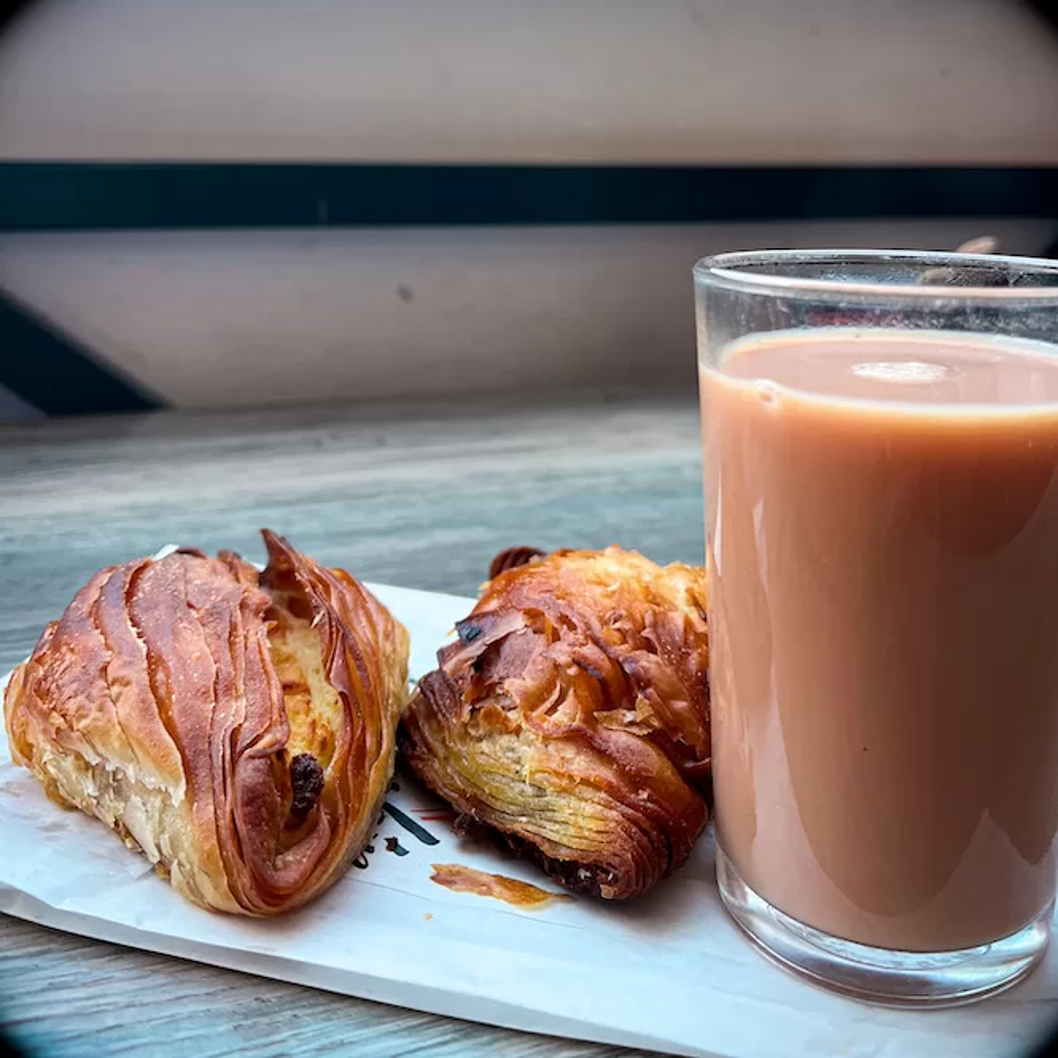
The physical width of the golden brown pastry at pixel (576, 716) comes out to 6.8 cm.
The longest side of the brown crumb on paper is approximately 2.7 cm.
